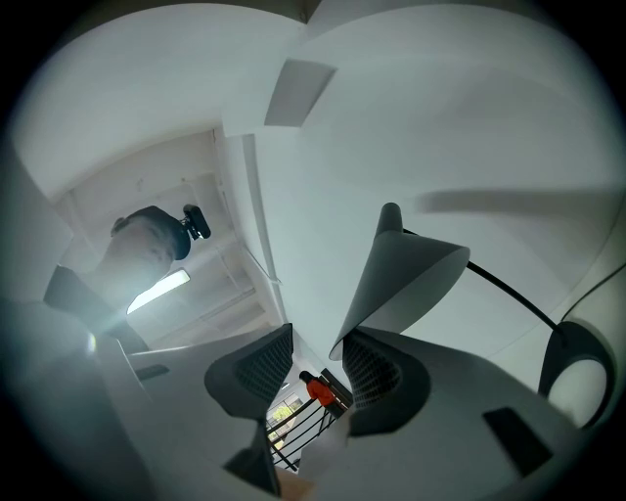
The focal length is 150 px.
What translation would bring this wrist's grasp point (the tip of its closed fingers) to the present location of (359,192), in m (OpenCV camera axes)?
(0.121, -0.218, 0.278)

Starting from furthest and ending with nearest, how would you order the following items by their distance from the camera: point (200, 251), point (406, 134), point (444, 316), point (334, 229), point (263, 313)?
1. point (263, 313)
2. point (200, 251)
3. point (334, 229)
4. point (444, 316)
5. point (406, 134)

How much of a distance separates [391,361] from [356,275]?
497mm

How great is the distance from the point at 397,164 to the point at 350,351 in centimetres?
35.8

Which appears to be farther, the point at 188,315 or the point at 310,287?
the point at 188,315

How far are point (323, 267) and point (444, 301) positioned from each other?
1.621 ft

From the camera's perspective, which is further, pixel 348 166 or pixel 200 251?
pixel 200 251

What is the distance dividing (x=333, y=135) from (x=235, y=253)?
7.225 ft

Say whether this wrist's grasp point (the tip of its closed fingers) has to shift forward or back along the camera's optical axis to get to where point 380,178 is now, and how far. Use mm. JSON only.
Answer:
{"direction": "forward", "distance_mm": 216}

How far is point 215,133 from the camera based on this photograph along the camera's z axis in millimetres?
1001

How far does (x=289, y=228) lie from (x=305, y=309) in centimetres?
70.8

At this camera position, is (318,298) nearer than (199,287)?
Yes

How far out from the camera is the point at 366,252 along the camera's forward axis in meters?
0.456

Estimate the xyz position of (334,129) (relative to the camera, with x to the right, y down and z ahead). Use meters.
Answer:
(0.045, -0.344, 0.346)

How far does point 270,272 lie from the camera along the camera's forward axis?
4.292 feet

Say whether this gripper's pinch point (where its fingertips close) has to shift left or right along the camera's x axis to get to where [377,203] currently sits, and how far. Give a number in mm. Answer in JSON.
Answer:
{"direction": "right", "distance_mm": 160}

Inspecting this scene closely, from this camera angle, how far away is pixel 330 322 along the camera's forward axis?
905 millimetres

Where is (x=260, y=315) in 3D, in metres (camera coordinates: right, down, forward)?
(-1.431, 1.590, 3.392)

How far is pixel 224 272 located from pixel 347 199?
245.9cm

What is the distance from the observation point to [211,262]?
1940 mm

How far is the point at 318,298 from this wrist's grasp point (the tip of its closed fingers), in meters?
0.811

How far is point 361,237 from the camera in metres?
0.447

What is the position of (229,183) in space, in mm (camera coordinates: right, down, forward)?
(-822, -635, 1183)

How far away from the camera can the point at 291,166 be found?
0.551 meters

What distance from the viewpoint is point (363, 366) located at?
0.072 m

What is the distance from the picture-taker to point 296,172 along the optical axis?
545mm

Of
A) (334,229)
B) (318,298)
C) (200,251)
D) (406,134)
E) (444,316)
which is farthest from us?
(200,251)
